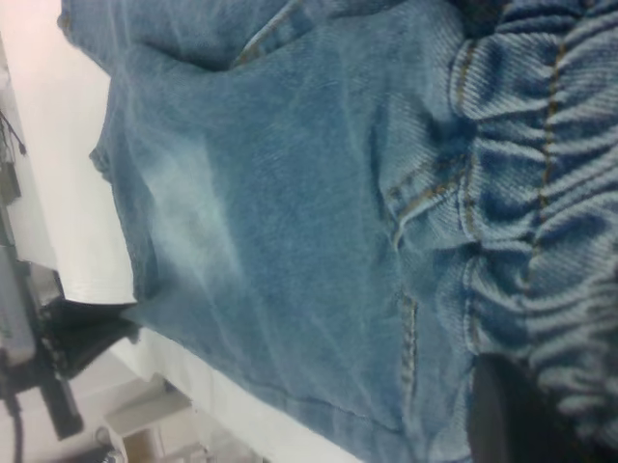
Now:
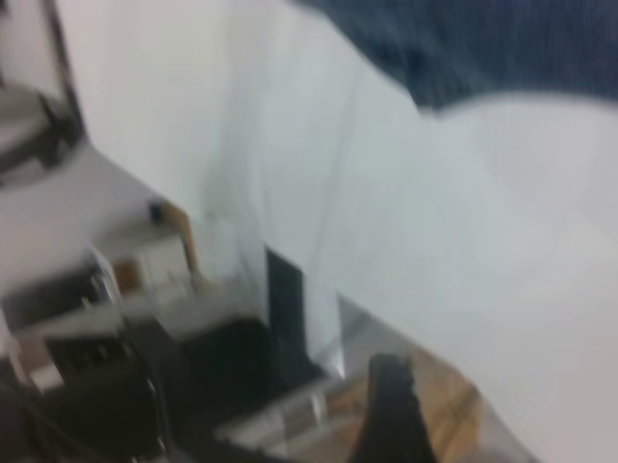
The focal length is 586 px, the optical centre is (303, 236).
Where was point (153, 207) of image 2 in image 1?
hidden
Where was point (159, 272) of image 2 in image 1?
[173, 446]
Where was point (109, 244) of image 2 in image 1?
[122, 418]
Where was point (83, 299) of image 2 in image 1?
out of view
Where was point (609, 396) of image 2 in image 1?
out of view
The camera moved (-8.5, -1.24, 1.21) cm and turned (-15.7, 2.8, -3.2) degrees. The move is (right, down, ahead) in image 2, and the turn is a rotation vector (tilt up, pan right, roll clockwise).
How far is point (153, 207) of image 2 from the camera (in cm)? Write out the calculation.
In image 1: hidden, so can't triangulate
Estimated depth: about 327.8 cm
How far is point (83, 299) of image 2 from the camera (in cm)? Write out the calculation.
In image 1: out of view, so can't triangulate
Estimated depth: about 334.4 cm
